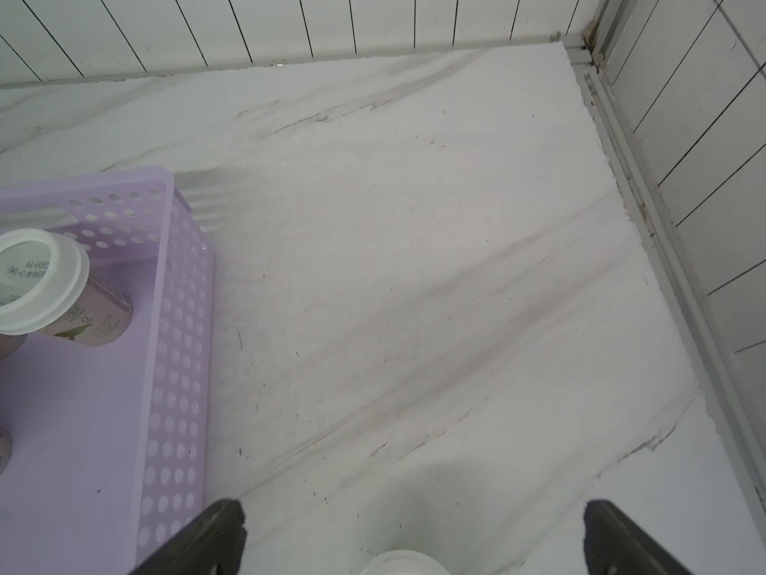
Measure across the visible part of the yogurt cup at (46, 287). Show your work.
Real span ≈ 6.4 cm
Opposite edges: (41, 332), (54, 233)
Apparent span = √((54 − 41)² + (332 − 233)²) = 100 px
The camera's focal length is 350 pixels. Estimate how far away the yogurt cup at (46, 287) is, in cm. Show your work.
Depth = focal length × real span ÷ apparent span = 350 × 6.4 ÷ 100 = 22.4 cm
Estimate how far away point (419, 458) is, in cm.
27.1
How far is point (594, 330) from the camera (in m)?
0.31
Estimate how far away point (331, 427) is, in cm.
27.8
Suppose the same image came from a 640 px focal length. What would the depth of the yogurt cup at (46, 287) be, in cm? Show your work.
Depth = focal length × real span ÷ apparent span = 640 × 6.4 ÷ 100 = 41.0 cm
